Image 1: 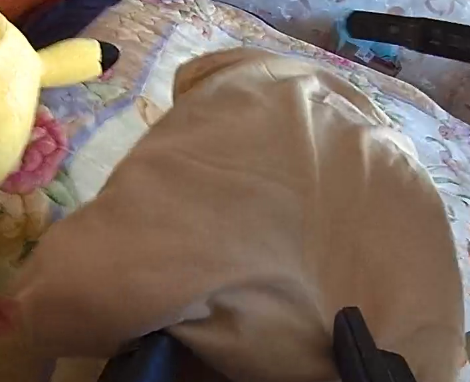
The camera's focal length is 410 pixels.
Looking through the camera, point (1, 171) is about 39 cm away.
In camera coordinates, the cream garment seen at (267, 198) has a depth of 13 cm.
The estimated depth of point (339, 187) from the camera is 14 cm.
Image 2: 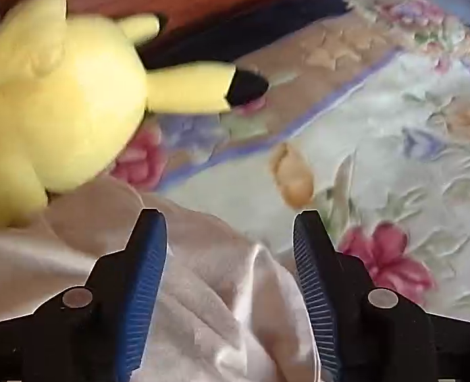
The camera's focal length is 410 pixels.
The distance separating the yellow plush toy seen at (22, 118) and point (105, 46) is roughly 13 cm.
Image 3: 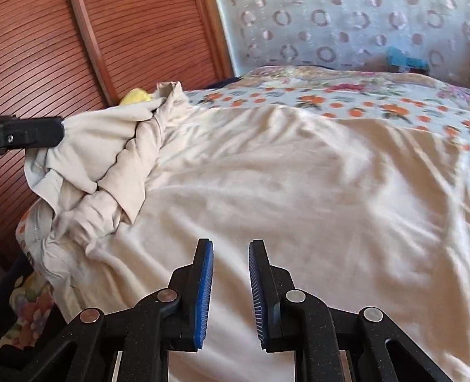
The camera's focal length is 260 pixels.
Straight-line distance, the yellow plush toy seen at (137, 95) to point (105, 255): 67 cm.
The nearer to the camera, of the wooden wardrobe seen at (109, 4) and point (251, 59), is the wooden wardrobe seen at (109, 4).
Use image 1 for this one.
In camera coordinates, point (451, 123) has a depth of 128 cm.
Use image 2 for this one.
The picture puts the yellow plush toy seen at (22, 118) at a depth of 39 cm.
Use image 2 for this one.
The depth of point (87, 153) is 46 cm.
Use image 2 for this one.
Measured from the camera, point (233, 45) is 66 cm away.
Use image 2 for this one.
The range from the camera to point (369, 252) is 51 cm.
